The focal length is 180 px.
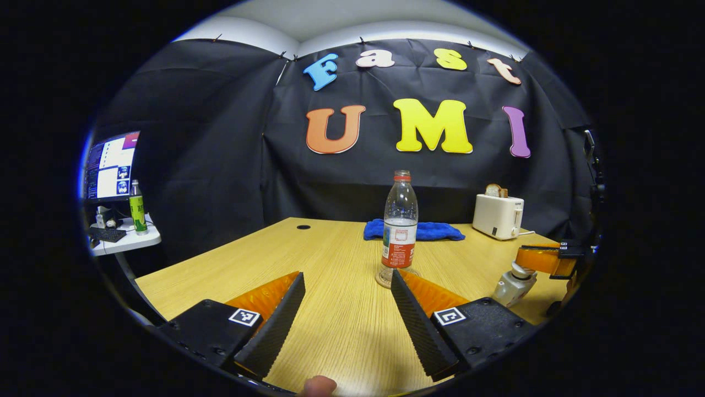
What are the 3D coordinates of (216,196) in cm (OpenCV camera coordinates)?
(-57.0, -2.2, 57.0)

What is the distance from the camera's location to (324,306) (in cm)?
20.7

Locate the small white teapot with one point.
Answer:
(509, 285)

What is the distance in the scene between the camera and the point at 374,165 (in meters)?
0.659

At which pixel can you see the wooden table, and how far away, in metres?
(341, 331), 0.157 metres

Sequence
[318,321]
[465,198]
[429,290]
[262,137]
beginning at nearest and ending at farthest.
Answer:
[429,290], [318,321], [465,198], [262,137]

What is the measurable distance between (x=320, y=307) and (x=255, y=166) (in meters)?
0.759

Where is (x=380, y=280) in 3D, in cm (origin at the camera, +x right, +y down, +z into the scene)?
(5.0, 16.0, 27.3)

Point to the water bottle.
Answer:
(400, 226)

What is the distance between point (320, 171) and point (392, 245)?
1.747ft

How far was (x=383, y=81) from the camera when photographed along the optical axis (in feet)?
2.101

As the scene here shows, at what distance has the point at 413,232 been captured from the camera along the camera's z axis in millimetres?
261

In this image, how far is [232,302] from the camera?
0.074 meters

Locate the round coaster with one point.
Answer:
(385, 280)

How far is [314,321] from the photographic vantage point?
17.2cm

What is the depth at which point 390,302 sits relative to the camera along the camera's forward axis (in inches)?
8.53

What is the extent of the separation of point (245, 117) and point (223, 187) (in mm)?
405

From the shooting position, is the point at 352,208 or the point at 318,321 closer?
the point at 318,321

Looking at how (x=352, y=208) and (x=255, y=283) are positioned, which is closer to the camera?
(x=255, y=283)

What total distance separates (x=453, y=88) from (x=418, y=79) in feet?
0.573

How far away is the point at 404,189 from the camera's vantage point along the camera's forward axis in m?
0.267
